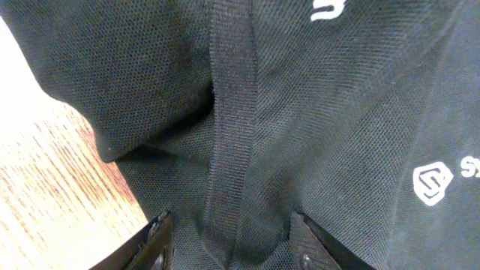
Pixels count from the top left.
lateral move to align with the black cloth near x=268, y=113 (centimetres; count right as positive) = 1.0
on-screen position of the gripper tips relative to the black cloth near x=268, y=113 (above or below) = below
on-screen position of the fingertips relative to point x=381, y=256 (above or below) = above
